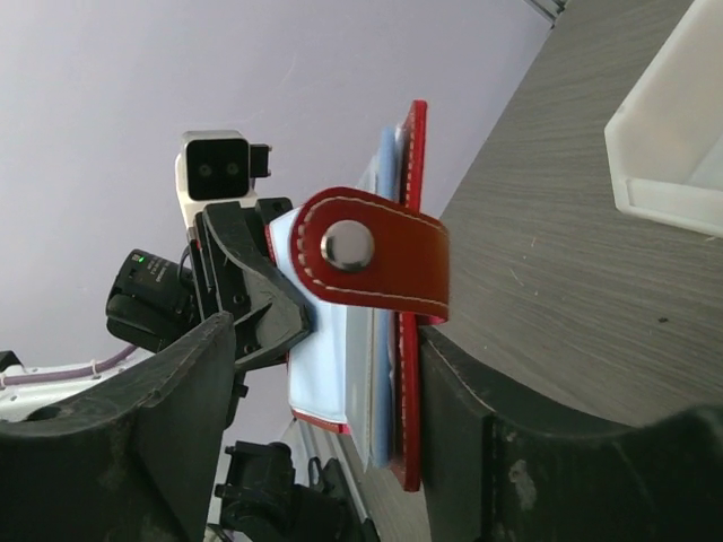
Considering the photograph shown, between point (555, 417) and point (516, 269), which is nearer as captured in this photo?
point (555, 417)

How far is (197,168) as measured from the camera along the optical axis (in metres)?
0.306

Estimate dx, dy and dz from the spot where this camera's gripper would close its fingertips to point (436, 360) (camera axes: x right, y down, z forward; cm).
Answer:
(3.0, 0.2, -4.1)

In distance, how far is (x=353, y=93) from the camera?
0.744 metres

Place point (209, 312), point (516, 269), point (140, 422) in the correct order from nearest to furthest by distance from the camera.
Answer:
point (140, 422) → point (209, 312) → point (516, 269)

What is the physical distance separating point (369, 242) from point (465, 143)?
74.0 centimetres

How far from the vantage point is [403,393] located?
4.56 inches

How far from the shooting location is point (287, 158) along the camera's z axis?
74.1 cm

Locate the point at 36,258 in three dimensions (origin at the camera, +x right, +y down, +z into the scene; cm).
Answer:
(-47.9, -1.9, 68.4)

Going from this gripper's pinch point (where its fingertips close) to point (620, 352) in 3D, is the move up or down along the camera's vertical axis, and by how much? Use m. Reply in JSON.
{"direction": "down", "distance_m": 0.041}

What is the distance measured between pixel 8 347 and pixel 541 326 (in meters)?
0.741

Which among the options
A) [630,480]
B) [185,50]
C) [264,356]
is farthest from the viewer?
[185,50]

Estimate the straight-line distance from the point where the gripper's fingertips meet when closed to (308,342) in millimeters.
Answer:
78

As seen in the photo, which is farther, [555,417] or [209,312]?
[209,312]

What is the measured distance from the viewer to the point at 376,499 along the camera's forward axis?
0.522m

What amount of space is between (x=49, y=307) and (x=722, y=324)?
0.794 m

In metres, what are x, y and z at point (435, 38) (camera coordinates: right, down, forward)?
(0.112, -0.356, 0.757)

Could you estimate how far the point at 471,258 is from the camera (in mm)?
606

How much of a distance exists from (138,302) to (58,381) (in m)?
0.155

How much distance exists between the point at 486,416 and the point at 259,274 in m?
0.187

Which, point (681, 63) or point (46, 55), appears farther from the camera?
point (46, 55)

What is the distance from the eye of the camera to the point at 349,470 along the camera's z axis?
0.600 m

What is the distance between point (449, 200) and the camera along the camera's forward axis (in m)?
0.768

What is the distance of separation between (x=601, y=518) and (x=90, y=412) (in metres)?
0.068

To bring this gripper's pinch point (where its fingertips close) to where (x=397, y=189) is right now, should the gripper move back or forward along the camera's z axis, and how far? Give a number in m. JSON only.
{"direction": "back", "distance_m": 0.021}

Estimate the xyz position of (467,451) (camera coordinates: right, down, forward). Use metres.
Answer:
(0.018, 0.031, 0.084)

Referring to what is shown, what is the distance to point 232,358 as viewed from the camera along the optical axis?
141 millimetres
